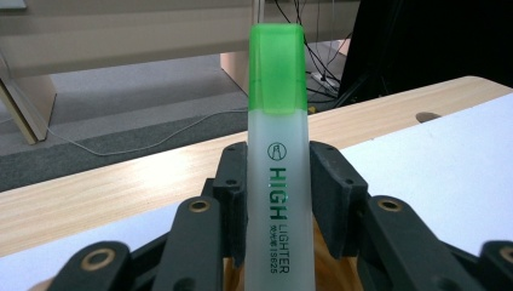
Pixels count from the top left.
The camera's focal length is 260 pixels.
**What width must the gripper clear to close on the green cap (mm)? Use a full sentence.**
Width-wise, the green cap comes in at 21 mm.

